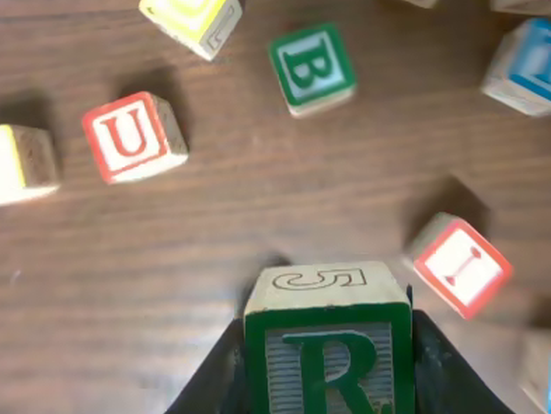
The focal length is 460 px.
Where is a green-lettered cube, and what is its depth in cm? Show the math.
Location: (316, 75)
Edges: (279, 82), (346, 58)
Size in the image = sqrt((346 - 279)^2 + (82 - 58)^2) = 71 px
Physical size: about 3.0 cm
Distance = focal length * physical size / size in the image = 460 * 3.0 / 71 = 19.4 cm
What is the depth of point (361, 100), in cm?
22.4
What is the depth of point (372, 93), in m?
0.224
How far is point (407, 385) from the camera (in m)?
0.082
